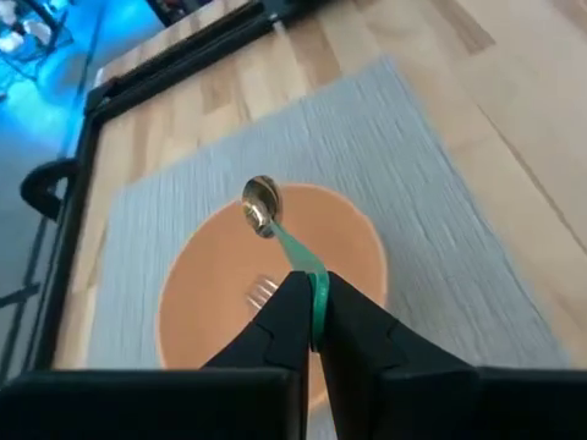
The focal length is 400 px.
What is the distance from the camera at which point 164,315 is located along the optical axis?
0.823 feet

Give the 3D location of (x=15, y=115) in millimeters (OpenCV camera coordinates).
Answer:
(-2348, -881, 3220)

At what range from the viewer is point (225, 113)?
1.559 feet

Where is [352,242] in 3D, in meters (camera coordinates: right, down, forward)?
(0.036, 0.014, 0.244)

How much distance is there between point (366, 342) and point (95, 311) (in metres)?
0.391

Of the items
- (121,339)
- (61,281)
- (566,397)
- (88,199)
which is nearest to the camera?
(566,397)

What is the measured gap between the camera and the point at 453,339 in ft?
0.806

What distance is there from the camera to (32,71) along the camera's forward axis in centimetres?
360.3

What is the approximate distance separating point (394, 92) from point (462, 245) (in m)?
0.173

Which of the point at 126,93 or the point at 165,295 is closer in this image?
the point at 165,295

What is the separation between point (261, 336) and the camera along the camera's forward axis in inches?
2.69

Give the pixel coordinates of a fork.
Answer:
(262, 291)

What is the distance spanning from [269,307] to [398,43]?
1.320 feet

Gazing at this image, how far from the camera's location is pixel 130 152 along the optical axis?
20.56 inches

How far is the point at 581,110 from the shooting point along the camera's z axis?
0.956 feet

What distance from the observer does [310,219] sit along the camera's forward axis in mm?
267

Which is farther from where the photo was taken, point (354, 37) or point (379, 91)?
point (354, 37)

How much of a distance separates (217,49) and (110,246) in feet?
0.992

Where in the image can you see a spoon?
(259,201)
